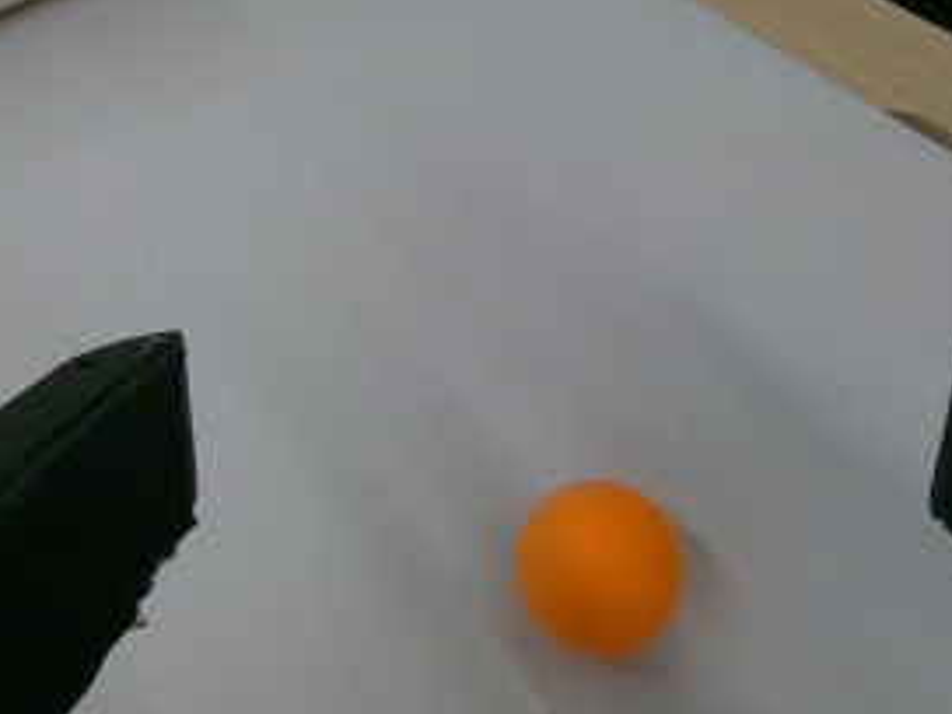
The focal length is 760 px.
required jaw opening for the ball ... 38 mm
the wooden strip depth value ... 346 mm
